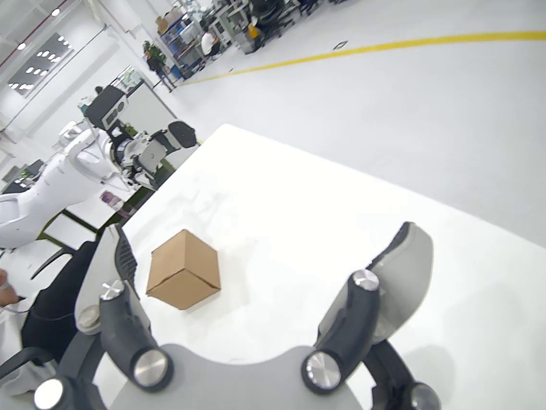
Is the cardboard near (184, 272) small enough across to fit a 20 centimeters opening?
yes
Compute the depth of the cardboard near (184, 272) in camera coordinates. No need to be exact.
approx. 33 centimeters
